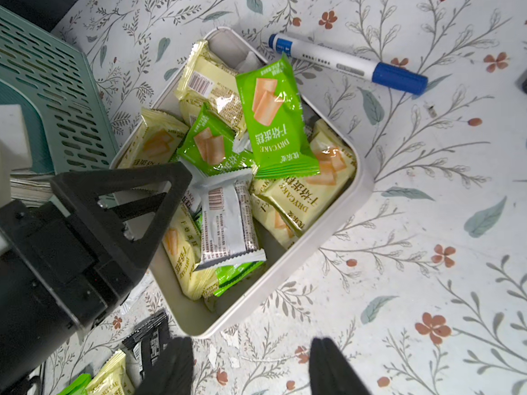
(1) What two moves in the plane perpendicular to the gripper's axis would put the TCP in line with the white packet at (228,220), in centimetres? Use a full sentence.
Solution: Aligning the claw with the white packet at (228,220) in the tool frame takes 2.2 centimetres left and 4.6 centimetres down.
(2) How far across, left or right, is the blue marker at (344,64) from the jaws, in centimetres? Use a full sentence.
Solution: The left/right displacement of the blue marker at (344,64) relative to the tool tip is 7.3 centimetres right.
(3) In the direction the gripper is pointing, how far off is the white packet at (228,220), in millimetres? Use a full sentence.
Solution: In the pointing direction, the distance still to close between the jaws and the white packet at (228,220) is 141 millimetres.
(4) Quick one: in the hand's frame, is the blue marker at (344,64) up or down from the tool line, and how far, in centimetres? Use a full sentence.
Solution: For the arm to point straight at the blue marker at (344,64), its up/down shift in gripper coordinates is 5.6 centimetres up.
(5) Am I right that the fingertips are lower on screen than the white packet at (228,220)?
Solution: Yes.
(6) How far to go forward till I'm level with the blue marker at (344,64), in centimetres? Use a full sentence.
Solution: The gripper's remaining advance to be level with the blue marker at (344,64) is 20.5 centimetres.
